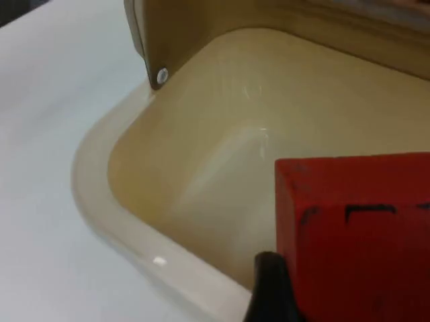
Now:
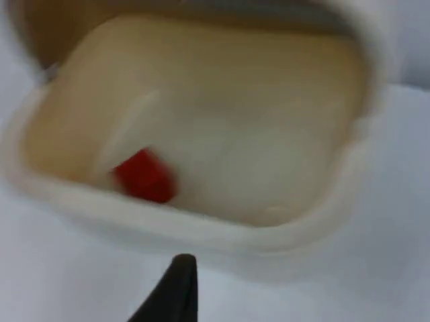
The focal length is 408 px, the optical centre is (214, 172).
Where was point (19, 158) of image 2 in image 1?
[100, 179]
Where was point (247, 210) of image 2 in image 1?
out of view
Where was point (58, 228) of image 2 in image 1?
[109, 270]
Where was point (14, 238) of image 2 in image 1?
[51, 267]
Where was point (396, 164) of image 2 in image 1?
out of view
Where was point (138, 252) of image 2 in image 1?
out of view
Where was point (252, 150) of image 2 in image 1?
hidden
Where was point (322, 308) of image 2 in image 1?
out of view
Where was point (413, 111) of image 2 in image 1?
out of view
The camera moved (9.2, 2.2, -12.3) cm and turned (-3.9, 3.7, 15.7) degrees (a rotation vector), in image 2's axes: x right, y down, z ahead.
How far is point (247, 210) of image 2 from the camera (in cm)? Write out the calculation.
In image 1: out of view, so can't triangulate
Estimated depth: about 46.6 cm
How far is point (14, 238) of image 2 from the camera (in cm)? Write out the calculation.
In image 1: (51, 267)
Lens distortion: small
With the camera's turn undone = (51, 267) rotated by (3.9, -3.7, -15.7) degrees = (52, 285)
Shift in y = 285 - 238 = 47 px
Pixels from centre = 285 - 172 = 113 px
Depth = (focal length * move down - pixels from centre * move ahead) / shift = (408 * 2.2 - 113 * (-12.3)) / 47 = (897.6 - (-1389.9)) / 47 = 2287.5 / 47 = 48.7 cm
